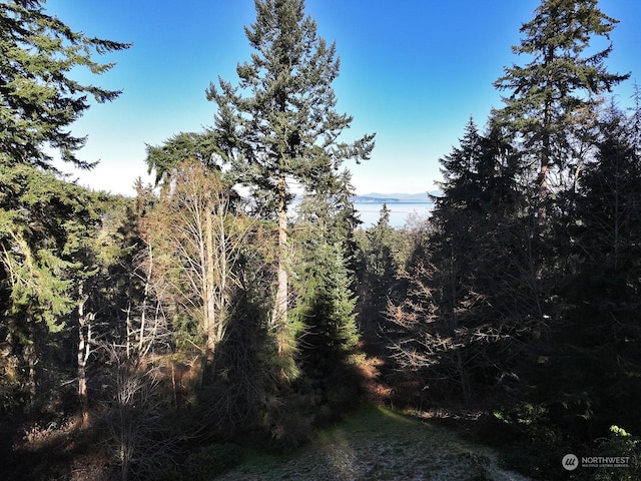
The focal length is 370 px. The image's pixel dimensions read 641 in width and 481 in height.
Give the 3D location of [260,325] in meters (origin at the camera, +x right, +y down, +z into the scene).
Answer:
(-2.66, 3.77, 16.28)

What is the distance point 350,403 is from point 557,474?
39.5ft

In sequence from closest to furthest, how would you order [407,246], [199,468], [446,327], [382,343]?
[199,468]
[446,327]
[382,343]
[407,246]

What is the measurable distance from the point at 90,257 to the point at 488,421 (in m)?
25.2

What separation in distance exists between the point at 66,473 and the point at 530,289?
17009 mm

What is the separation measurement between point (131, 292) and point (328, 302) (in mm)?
13996

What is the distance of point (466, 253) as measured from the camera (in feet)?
55.7

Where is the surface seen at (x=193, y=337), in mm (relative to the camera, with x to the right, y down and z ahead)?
(-6088, 4644, 17547)

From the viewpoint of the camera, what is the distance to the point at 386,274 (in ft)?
143

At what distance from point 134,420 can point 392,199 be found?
174ft

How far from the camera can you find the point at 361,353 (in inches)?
1025

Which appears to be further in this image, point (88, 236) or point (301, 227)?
point (301, 227)

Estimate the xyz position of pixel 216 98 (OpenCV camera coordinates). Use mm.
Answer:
(-4639, -6343, 16344)

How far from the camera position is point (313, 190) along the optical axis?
18.3 meters

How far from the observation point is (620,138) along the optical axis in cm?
1154

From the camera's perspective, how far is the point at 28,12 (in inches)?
362

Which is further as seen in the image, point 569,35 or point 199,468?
point 569,35

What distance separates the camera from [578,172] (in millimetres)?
14969

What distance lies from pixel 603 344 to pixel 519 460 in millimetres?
3930

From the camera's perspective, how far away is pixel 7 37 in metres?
9.22

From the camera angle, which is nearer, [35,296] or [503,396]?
[35,296]

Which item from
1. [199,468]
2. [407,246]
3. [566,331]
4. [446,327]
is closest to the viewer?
[566,331]

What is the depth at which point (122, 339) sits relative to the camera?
25.8 m
